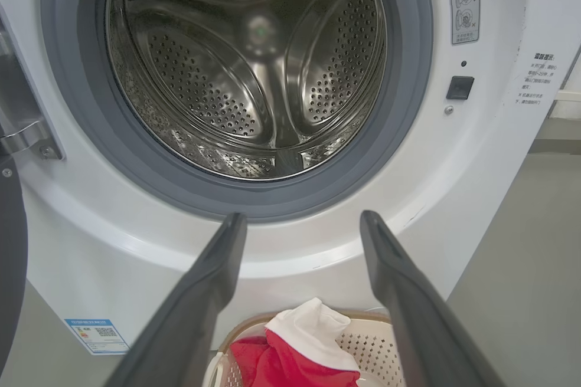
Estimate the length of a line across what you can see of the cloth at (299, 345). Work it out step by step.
Physical span ≈ 14.9 cm
Edges: (231, 345), (338, 345)
Apparent span = 338 - 231 = 107 px
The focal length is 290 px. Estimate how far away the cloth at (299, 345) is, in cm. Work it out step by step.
Depth = focal length * physical span / apparent span = 290 * 14.9 / 107 = 40.4 cm
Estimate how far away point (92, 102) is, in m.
0.27
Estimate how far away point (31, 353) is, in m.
0.50
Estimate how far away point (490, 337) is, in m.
0.55
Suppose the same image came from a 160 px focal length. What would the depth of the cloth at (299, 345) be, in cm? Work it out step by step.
Depth = focal length * physical span / apparent span = 160 * 14.9 / 107 = 22.3 cm
